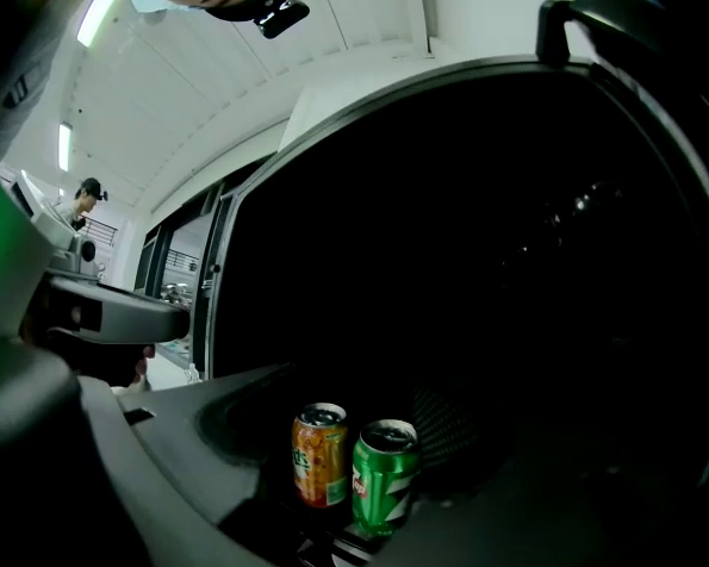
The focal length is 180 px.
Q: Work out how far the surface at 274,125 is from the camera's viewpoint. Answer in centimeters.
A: Estimated at 122.3 cm.
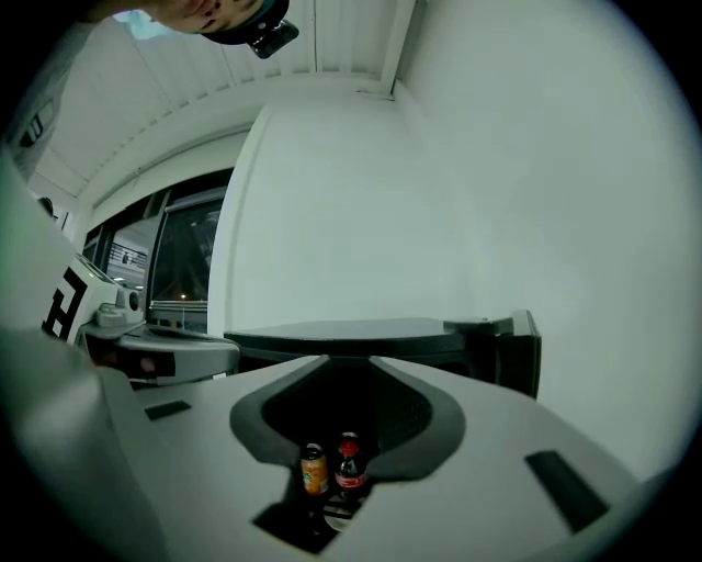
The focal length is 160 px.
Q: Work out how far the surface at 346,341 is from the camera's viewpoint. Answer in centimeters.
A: Estimated at 16.8 cm.
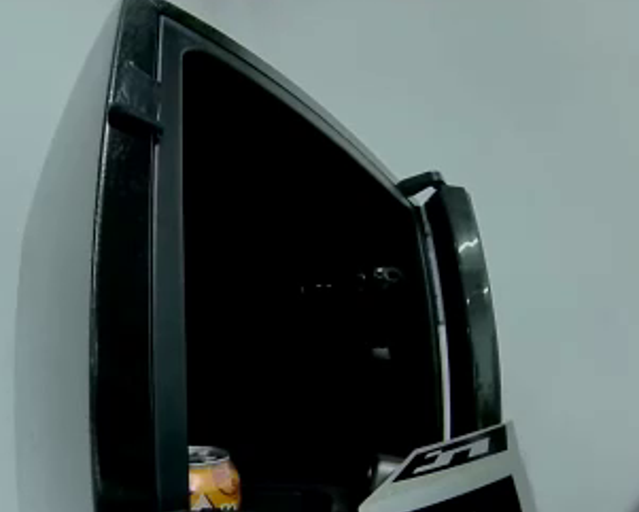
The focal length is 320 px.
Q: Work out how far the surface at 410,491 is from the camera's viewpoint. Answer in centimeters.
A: Estimated at 12.3 cm.
